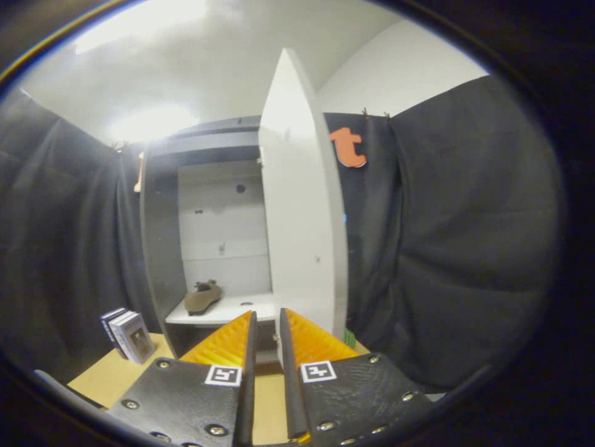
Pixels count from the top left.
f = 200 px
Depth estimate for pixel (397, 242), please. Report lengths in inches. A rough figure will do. about 39in
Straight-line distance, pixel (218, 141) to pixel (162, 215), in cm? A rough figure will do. about 32cm
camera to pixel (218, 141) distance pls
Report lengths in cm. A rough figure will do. about 52cm
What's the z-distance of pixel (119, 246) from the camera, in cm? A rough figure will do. about 80cm
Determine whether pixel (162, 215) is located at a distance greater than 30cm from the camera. yes
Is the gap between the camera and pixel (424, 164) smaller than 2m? yes
